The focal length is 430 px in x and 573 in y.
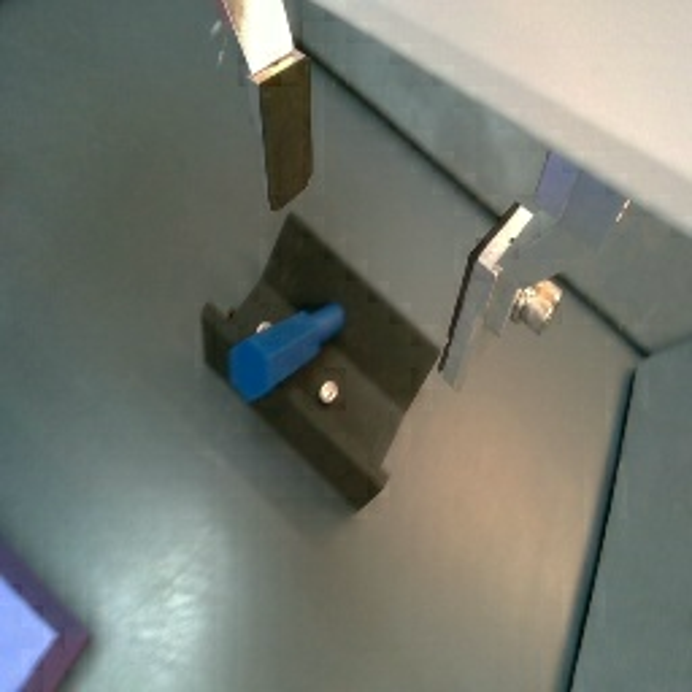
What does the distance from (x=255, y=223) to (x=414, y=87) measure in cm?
17.2

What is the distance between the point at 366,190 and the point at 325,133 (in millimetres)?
53

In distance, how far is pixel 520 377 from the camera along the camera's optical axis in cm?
32.4

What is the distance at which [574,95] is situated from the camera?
2.44 inches

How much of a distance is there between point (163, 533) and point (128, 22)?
316 millimetres

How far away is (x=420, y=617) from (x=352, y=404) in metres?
0.103

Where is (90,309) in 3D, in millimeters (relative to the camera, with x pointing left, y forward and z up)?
(154, 263, 19)

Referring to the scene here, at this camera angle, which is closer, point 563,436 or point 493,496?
point 493,496

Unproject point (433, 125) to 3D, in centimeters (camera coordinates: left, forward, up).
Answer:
(-8.4, 37.0, 14.7)

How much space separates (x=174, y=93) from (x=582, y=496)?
387mm

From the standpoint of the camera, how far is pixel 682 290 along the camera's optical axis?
0.346 metres

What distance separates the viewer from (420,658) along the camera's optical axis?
0.786 ft

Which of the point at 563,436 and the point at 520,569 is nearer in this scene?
the point at 520,569

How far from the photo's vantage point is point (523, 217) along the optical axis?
0.343 ft

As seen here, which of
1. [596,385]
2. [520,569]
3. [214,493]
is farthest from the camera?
[596,385]

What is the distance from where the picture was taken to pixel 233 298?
0.947ft

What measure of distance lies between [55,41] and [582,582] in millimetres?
485

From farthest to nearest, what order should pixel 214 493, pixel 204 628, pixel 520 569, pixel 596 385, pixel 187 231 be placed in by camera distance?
1. pixel 596 385
2. pixel 187 231
3. pixel 520 569
4. pixel 214 493
5. pixel 204 628

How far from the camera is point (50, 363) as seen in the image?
9.68 inches

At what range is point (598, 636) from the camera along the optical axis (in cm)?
25.5

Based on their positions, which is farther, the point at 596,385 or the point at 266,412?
the point at 596,385

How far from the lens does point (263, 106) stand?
142mm

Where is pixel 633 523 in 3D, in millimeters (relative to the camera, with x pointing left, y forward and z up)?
(-199, 282, -88)
